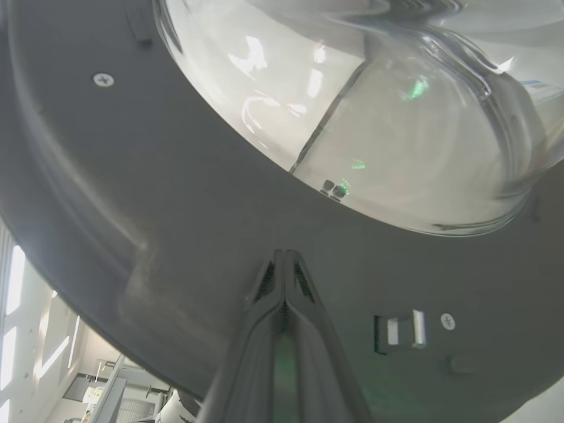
Q1. quick q: the door latch @ 399,331 under 200 millimetres from the cam? (yes/no)
A1. Yes.

Q2. Give the depth of the surface at 7,37 relative to the camera.
A2. 108 millimetres.

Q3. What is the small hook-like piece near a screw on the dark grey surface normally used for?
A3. Keeping the door shut

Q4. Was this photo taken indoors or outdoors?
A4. Indoors

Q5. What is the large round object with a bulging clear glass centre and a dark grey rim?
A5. A front-loading washing machine door

Q6. From where the camera sits, does the surface at 437,278 lie nearer than the surface at 148,205? (yes/no)
A6. No.

Q7. please estimate depth for the surface at 421,200
A7. 170 millimetres.

